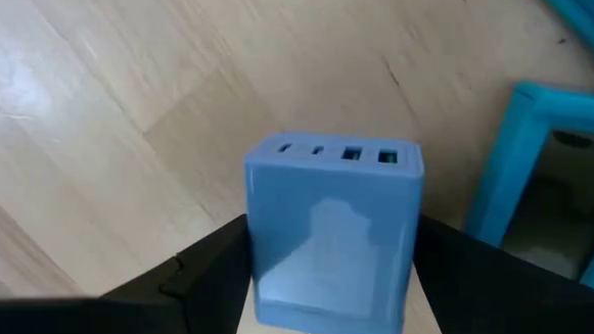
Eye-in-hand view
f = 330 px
Pixel x=471, y=213 lies at roughly 9.1 cm from the camera.
From the lens, pixel x=437, y=107 is about 8.1 cm away.
Looking at pixel x=21, y=54 and pixel x=480, y=112, the camera sits closer to pixel x=480, y=112.
A straight line from pixel x=138, y=220 to pixel x=471, y=213 would be 11.2 cm long.
The distance from the camera to pixel x=138, y=220 comes out to 12.3 cm.
From where the picture was taken, pixel x=541, y=258 is about 8.5 cm away.
